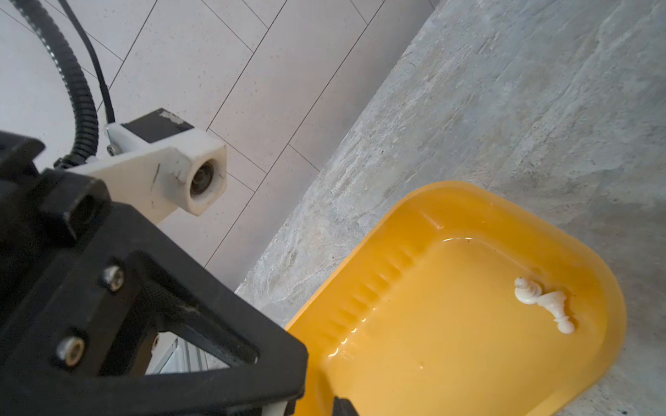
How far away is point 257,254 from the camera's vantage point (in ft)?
1.912

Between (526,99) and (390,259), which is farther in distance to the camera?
(526,99)

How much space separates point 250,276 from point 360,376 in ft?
0.893

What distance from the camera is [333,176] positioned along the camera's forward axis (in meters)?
0.483

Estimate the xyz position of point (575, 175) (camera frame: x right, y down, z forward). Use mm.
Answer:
(182, -21, 277)

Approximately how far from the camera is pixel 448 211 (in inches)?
11.11

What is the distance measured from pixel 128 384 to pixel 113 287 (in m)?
0.026

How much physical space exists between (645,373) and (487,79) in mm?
285

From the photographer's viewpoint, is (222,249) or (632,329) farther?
(222,249)

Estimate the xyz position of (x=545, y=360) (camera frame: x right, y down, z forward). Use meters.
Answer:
(0.138, 0.096, 0.222)

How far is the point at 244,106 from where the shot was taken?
0.493 meters

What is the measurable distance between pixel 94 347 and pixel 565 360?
0.860 ft

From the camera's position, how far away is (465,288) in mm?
276

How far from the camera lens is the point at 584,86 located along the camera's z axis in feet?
1.020

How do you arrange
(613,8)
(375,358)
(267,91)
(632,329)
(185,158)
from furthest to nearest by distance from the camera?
(267,91) > (613,8) > (375,358) > (632,329) > (185,158)

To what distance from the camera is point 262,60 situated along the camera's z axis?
0.486m

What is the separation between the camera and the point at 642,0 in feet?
1.049

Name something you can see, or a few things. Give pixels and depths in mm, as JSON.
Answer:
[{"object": "yellow tray", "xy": [452, 374], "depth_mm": 248}]
